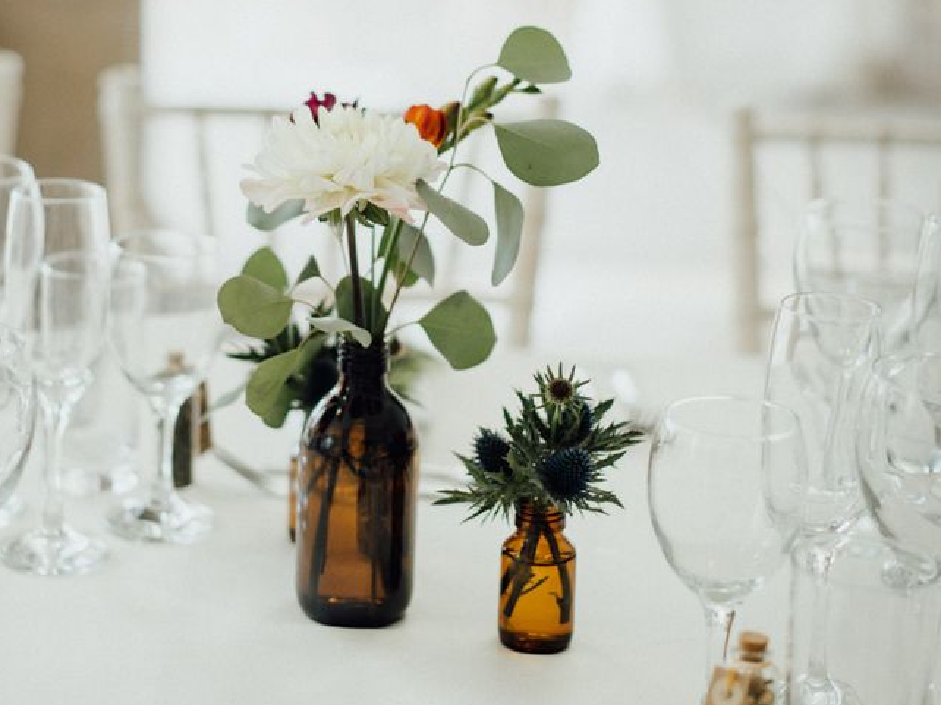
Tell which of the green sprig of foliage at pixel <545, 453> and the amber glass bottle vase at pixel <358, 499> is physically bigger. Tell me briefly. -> It'd be the amber glass bottle vase.
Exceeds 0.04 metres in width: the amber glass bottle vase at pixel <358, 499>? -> yes
